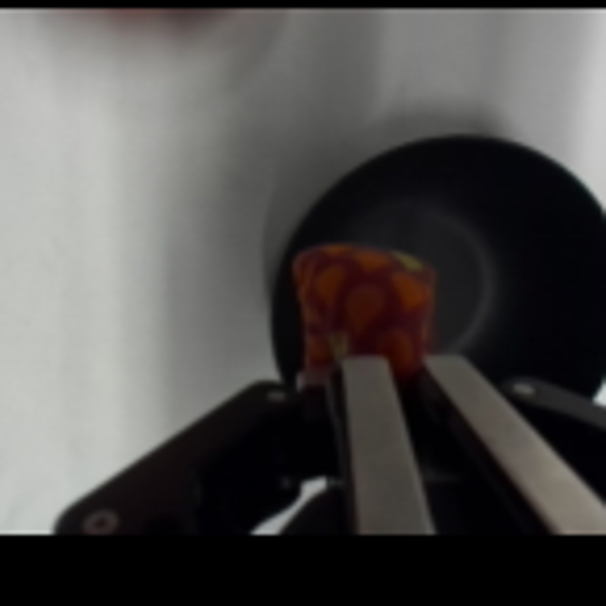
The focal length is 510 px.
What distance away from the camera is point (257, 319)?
30.7 centimetres

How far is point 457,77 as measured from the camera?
28.6 centimetres

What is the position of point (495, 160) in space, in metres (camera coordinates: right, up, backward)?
(0.091, 0.069, -0.247)

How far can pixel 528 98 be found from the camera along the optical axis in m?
0.294

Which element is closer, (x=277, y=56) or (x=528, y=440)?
(x=528, y=440)

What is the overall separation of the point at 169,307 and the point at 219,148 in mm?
98

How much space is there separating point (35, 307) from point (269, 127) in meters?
0.173

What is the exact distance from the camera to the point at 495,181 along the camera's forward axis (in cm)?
26.5

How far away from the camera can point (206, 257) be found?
294mm

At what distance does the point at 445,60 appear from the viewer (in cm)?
28.3

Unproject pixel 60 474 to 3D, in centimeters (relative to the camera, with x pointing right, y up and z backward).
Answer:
(-15.4, -10.9, -31.5)

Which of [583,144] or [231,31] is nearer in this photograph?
[231,31]

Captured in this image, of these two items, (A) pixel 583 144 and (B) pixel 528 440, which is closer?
(B) pixel 528 440

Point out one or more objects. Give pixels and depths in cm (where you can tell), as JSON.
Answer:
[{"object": "red ball", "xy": [361, 303]}, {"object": "white table", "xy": [27, 265], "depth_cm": 28.2}, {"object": "black bowl", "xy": [516, 252], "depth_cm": 29.8}]

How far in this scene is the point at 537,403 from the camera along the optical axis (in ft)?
0.350

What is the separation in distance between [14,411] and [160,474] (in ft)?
0.874

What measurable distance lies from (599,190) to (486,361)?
122mm

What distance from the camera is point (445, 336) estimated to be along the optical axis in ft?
1.045
